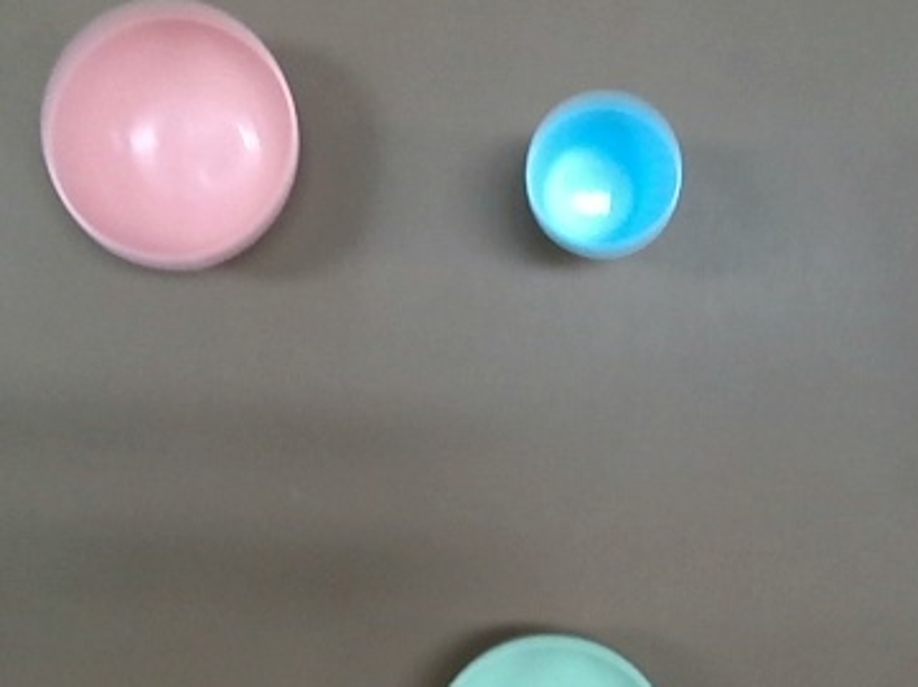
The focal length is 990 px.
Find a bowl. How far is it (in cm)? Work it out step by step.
Position in the image: (169, 113)
Edge pixels: (41, 133), (298, 133)
Size in pixels = 298 - 41 = 257 px
Actual size ≈ 13.6 cm
Depth = focal length · actual size / size in pixels = 990 · 13.6 / 257 = 52.4 cm
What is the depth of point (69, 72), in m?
0.517
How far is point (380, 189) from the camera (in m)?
0.566
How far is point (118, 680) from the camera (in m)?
0.592
